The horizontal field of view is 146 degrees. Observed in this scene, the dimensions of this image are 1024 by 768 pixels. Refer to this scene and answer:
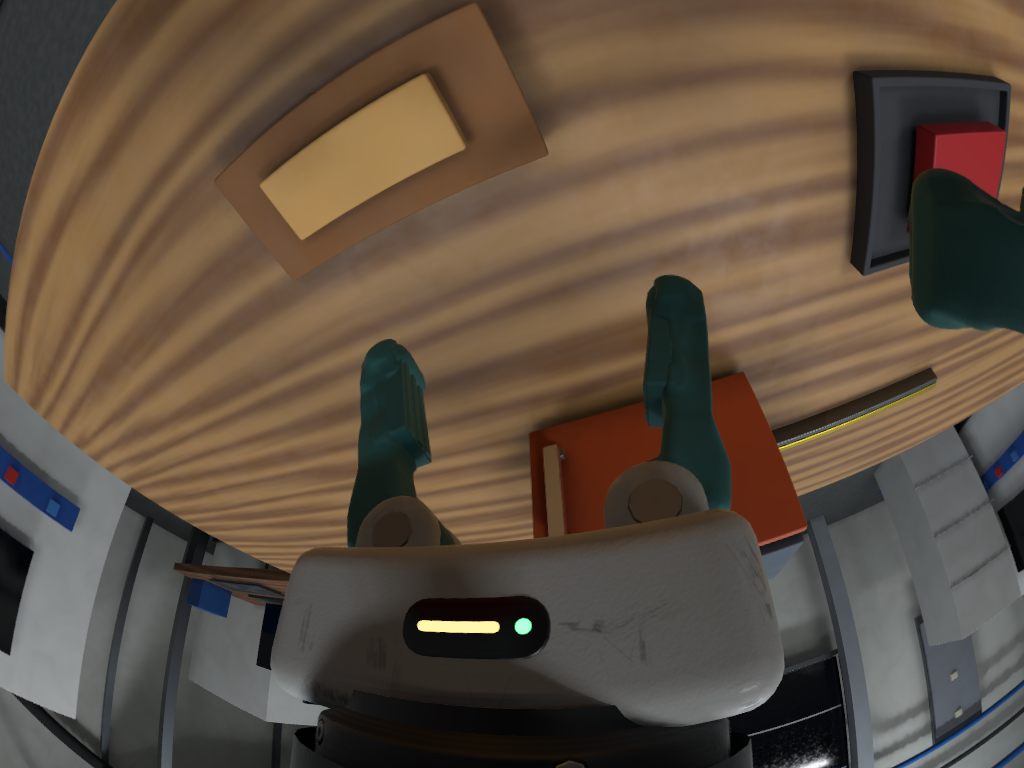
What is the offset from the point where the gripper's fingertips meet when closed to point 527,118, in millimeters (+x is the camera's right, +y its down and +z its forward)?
(3, -115, 45)

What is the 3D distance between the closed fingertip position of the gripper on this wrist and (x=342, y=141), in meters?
0.141

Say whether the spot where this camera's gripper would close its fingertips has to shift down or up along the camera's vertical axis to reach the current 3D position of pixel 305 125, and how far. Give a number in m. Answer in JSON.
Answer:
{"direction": "up", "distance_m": 0.120}

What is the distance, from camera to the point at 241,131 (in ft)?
0.591

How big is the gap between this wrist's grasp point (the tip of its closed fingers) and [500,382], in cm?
24.2

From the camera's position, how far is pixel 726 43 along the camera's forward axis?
0.148 metres

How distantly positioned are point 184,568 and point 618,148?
319.5 centimetres

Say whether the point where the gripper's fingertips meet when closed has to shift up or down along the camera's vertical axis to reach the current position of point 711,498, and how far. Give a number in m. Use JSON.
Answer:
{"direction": "down", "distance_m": 0.035}

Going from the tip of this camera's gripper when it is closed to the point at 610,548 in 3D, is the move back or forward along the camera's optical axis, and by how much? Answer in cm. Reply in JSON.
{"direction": "back", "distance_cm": 7.7}

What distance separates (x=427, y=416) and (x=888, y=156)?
47.6cm

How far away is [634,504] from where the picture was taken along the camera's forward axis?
0.206 feet

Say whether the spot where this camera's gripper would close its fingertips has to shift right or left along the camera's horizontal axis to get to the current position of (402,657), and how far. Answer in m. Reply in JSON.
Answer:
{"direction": "left", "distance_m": 0.018}

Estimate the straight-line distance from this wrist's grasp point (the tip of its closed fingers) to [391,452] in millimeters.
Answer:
55

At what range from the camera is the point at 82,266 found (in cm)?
22.3

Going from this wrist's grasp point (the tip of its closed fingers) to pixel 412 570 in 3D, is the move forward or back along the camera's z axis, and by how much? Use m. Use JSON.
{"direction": "back", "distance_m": 0.072}

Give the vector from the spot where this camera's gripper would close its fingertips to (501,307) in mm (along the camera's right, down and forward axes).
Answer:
(-12, -42, 178)

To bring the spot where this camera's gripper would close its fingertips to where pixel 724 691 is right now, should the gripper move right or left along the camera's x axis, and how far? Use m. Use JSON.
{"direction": "right", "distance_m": 0.018}

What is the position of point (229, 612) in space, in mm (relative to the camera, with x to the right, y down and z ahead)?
(-2530, 2046, 2547)

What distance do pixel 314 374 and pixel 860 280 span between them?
0.527 meters

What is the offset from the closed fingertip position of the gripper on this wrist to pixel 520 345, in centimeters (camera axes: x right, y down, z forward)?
(0.2, -1.6, 20.8)
